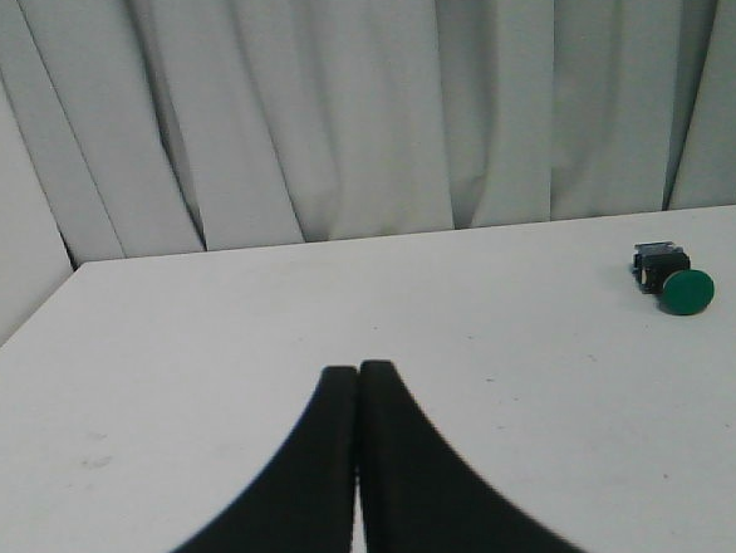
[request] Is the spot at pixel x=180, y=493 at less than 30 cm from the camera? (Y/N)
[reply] N
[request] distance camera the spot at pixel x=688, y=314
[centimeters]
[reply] roughly 52.4 cm
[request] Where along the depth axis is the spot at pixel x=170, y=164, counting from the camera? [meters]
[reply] roughly 0.702 m
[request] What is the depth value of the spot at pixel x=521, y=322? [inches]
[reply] roughly 21.7 in
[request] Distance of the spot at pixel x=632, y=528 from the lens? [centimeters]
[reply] roughly 35.0 cm
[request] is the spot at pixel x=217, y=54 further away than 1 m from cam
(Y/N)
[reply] N
